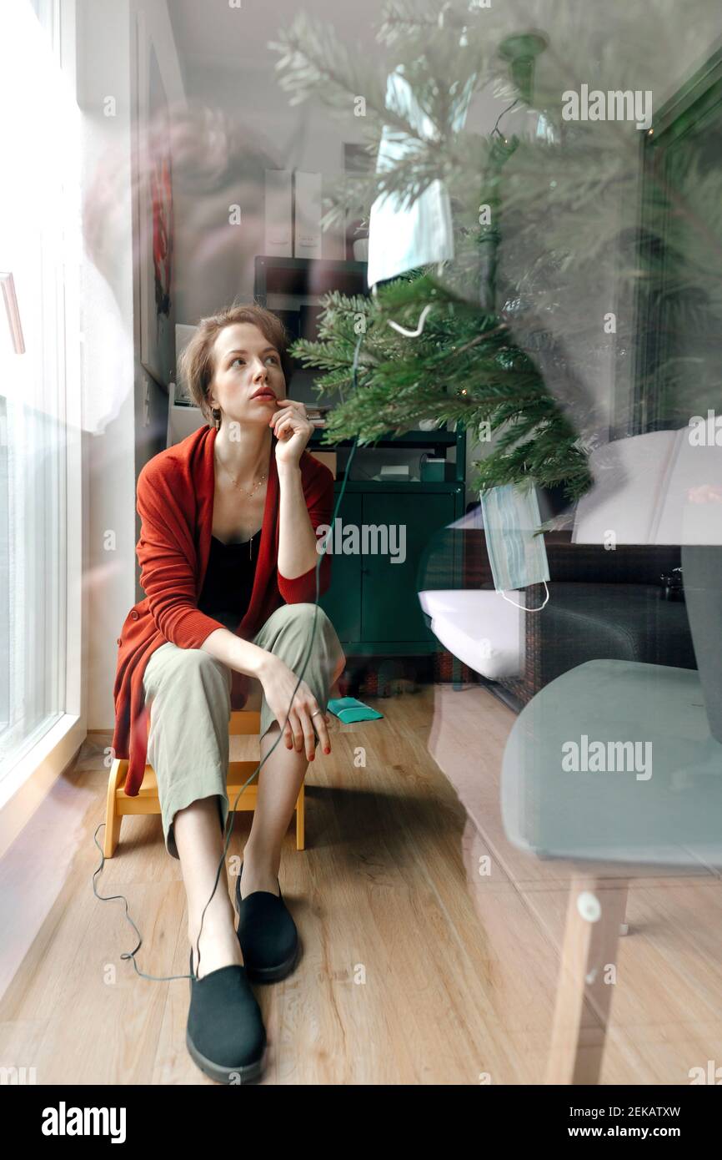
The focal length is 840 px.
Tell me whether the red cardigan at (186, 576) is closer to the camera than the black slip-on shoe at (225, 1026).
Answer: no
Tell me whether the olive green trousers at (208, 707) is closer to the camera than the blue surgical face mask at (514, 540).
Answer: no
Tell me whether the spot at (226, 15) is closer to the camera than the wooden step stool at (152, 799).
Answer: yes
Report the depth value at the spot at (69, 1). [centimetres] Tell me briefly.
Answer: Seen from the camera, the spot at (69, 1) lies at a depth of 137.1 cm.
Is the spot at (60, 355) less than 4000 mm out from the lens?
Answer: yes
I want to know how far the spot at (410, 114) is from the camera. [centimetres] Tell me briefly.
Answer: In camera coordinates, the spot at (410, 114) has a depth of 88.1 cm.
